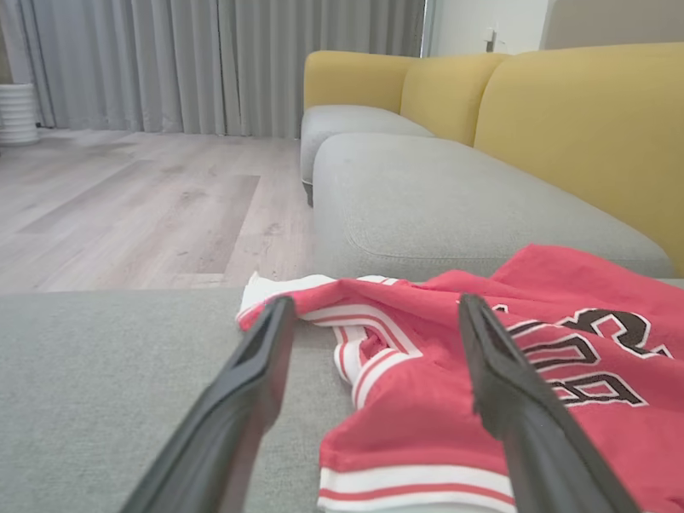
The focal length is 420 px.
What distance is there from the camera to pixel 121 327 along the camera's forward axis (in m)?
0.319

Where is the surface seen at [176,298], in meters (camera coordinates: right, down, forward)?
(-0.139, 0.036, 0.361)

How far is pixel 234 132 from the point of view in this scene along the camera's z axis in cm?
343.9

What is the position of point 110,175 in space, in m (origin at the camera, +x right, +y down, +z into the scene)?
(-1.132, -0.393, 2.126)

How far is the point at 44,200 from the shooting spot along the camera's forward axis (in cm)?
173.0

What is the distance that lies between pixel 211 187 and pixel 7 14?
7.469ft

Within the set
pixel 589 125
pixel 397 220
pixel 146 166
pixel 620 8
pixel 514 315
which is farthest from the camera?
pixel 146 166

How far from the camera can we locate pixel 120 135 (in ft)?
10.309

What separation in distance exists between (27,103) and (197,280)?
89.37 inches

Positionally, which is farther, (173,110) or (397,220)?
(173,110)

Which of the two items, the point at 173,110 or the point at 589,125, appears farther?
the point at 173,110

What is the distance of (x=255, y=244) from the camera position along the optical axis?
1417 mm

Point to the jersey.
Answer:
(594,392)

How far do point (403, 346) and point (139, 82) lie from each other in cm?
360.6

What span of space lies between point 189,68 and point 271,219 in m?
2.203

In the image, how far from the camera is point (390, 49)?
3.306 meters

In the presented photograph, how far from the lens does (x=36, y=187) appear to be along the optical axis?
187.0cm

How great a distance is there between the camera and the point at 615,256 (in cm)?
60.7
